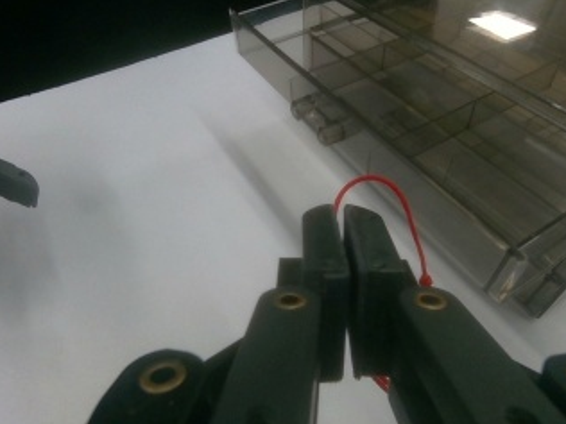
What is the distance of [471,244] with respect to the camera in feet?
0.444

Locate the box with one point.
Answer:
(498, 131)

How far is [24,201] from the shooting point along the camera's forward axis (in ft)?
0.760

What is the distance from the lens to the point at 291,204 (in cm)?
27.3

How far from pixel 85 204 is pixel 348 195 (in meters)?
0.189

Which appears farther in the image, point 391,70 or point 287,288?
point 391,70

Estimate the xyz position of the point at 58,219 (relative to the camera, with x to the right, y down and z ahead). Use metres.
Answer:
(-0.157, 0.005, 0.279)

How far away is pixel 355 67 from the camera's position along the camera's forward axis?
0.830 feet

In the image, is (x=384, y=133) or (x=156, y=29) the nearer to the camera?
(x=384, y=133)

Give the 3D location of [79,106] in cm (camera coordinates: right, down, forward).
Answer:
(-18.6, -9.7, 36.6)

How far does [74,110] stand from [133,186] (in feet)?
0.417

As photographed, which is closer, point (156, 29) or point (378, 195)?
point (378, 195)

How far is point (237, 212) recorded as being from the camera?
0.273m

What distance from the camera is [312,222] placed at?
95mm

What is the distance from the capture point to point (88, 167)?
312mm

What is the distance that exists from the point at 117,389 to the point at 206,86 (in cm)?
35.3

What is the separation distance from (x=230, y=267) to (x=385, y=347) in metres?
0.177

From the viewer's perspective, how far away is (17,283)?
249 millimetres
